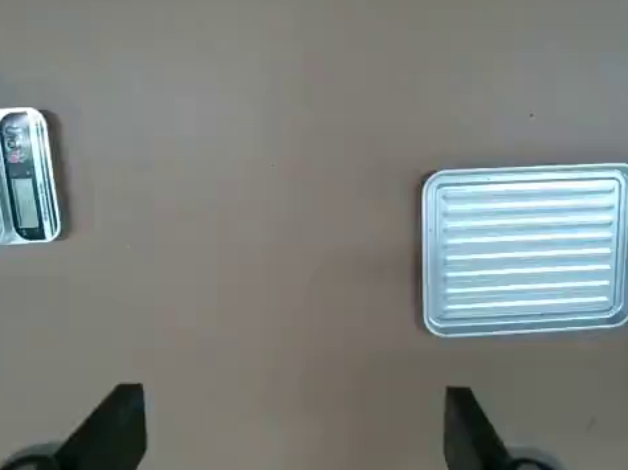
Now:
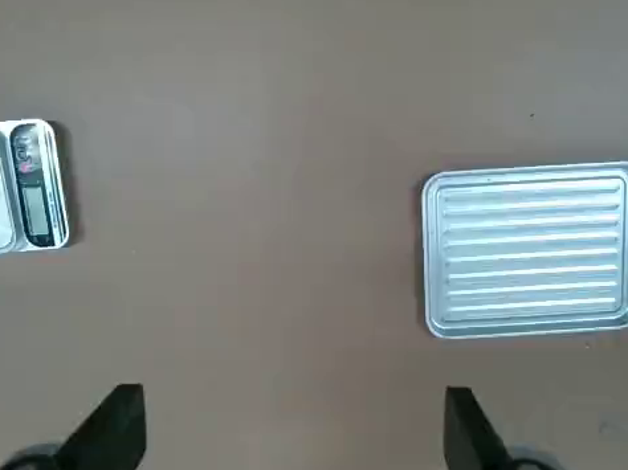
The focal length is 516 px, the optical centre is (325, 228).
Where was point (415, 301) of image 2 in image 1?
[412, 298]
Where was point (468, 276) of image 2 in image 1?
[466, 274]
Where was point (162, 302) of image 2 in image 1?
[156, 298]
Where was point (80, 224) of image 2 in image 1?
[72, 217]
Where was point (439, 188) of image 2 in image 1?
[438, 186]
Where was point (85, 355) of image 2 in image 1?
[75, 352]
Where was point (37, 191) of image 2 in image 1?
[27, 182]
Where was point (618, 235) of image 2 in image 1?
[612, 235]
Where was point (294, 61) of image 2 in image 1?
[296, 55]
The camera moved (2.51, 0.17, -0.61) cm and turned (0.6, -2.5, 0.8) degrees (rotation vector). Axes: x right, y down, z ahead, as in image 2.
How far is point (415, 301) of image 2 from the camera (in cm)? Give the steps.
In image 1: (412, 298)
Lens distortion: small
With the camera's turn undone = (412, 298) rotated by (-0.6, 2.5, -0.8) degrees = (437, 303)
Disparity in x = 437 - 415 = 22 px
Pixels from centre = 437 - 325 = 112 px
Depth = (focal length · move right - pixels from centre · move ahead) / disparity = (516 · 2.51 - 112 · (-0.61)) / 22 = (1295.16 - (-68.32)) / 22 = 1363.48 / 22 = 62.0 cm
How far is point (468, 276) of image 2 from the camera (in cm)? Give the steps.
In image 1: (466, 274)
Lens distortion: small
With the camera's turn undone = (466, 274) rotated by (-0.6, 2.5, -0.8) degrees = (491, 278)
Disparity in x = 491 - 468 = 23 px
Pixels from centre = 491 - 325 = 166 px
Depth = (focal length · move right - pixels from centre · move ahead) / disparity = (516 · 2.51 - 166 · (-0.61)) / 23 = (1295.16 - (-101.26)) / 23 = 1396.42 / 23 = 60.7 cm
